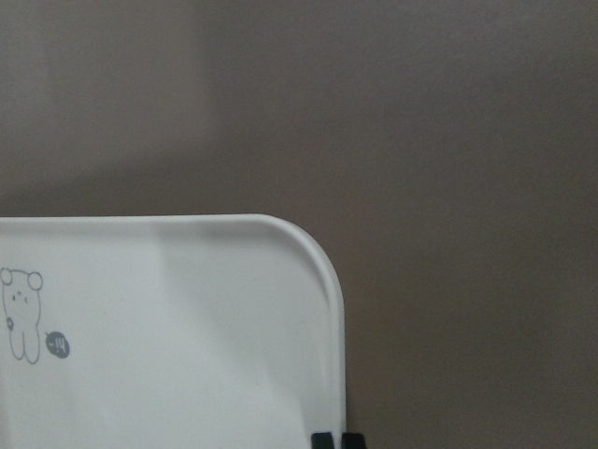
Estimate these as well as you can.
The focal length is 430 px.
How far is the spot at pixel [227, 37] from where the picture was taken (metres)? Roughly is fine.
It's roughly 0.27 m from the lens.
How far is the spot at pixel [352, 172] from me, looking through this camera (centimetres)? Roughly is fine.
26 cm or so.
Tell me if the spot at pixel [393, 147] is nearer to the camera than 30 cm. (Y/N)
Y
